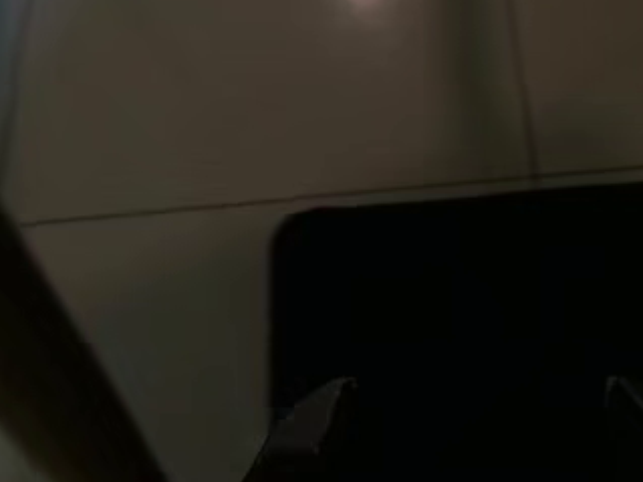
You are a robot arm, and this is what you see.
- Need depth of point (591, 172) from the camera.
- 0.844 m.
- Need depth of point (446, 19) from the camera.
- 0.972 m.
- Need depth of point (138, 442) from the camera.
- 0.407 m.
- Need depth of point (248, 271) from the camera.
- 0.864 m.
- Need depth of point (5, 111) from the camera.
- 1.013 m.
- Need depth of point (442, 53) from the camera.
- 0.949 m.
